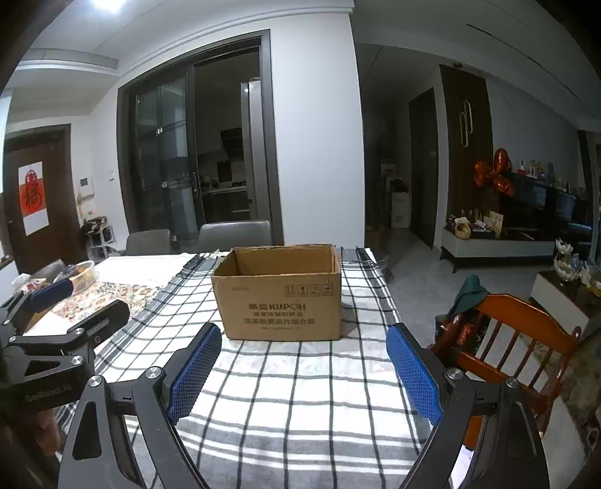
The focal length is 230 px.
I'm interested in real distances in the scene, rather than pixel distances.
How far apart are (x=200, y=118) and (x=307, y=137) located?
302.2 cm

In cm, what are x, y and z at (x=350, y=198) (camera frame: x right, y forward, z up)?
(32.2, 155.3, 41.9)

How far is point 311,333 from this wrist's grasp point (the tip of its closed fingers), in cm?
31.8

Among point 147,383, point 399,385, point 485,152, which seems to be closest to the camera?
point 147,383

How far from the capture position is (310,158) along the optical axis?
1464mm

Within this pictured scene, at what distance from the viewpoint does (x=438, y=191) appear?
2384 millimetres

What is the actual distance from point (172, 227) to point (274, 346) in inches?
74.86

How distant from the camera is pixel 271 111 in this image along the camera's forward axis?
134.8 centimetres

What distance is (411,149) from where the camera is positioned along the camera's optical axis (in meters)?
3.095

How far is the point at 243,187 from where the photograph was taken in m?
3.441

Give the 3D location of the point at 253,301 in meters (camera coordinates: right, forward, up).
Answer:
(-0.091, 0.404, -0.076)

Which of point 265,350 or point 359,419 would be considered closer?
point 359,419

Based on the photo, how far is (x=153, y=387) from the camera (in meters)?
0.063

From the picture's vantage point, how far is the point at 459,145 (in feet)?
6.091

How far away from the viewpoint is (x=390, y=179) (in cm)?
352.2

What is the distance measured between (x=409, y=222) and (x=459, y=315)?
3.388 metres

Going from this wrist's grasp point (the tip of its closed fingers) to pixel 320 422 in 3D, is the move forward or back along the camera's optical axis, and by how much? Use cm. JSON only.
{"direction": "forward", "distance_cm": 14.4}

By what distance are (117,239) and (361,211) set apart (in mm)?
2377

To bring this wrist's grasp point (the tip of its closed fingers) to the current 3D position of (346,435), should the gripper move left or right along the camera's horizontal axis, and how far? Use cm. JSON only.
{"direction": "right", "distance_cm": 5.8}

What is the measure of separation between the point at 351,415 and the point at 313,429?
0.060 m

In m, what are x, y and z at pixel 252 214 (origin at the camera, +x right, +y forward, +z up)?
(-0.442, 1.936, 0.386)

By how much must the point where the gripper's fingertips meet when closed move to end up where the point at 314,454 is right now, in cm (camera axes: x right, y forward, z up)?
(1.3, 9.5, -22.1)

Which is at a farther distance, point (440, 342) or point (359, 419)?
point (440, 342)

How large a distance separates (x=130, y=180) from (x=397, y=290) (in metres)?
2.718

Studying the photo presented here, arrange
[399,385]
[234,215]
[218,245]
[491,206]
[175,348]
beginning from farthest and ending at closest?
[234,215] → [491,206] → [218,245] → [175,348] → [399,385]

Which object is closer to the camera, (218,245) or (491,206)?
(218,245)

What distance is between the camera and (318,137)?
55.01 inches
